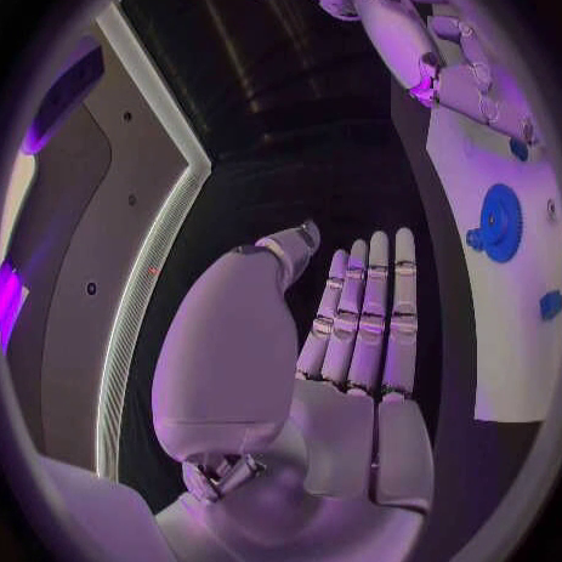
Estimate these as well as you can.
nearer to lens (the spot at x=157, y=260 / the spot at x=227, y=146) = the spot at x=157, y=260
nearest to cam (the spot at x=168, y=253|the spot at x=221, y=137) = the spot at x=168, y=253
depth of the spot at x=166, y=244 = 41.1 inches
